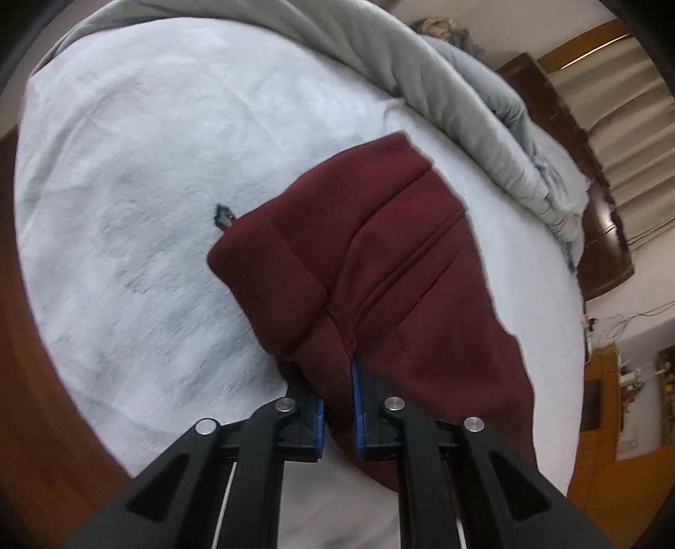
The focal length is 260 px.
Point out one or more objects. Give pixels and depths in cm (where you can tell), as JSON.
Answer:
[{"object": "grey duvet", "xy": [464, 106], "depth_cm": 38.1}, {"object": "pants", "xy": [380, 270]}, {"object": "wooden headboard", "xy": [591, 190]}]

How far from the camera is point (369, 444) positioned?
0.211 ft

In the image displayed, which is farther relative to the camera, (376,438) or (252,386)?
(252,386)

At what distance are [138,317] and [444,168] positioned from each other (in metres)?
0.40

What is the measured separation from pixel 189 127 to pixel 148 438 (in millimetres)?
179

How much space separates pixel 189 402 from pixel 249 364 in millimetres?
36

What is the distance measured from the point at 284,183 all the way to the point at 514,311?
1.336ft

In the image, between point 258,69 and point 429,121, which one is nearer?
point 258,69

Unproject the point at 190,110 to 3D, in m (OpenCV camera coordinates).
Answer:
(-0.101, -0.124, 0.130)

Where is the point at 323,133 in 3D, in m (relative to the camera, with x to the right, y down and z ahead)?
(-0.011, -0.129, 0.189)

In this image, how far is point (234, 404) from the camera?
0.359 ft

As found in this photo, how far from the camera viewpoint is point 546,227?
956 millimetres

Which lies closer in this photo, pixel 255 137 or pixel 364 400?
pixel 364 400

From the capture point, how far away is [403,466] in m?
0.06

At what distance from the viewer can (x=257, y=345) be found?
0.12 meters

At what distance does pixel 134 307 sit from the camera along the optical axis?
95 millimetres

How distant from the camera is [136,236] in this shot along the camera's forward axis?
103mm

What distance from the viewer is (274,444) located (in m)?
0.06
